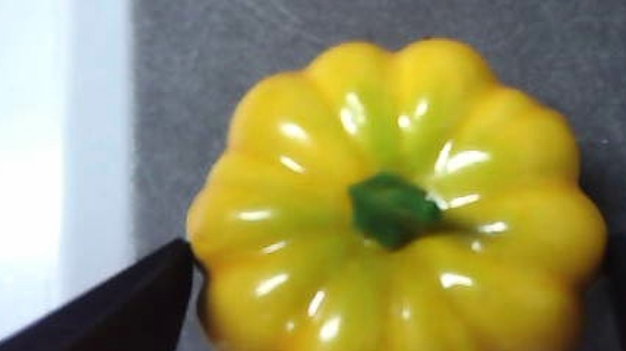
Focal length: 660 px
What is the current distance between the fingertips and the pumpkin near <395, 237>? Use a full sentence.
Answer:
The pumpkin near <395, 237> is located 2.3 cm from the end effector's fingertips.
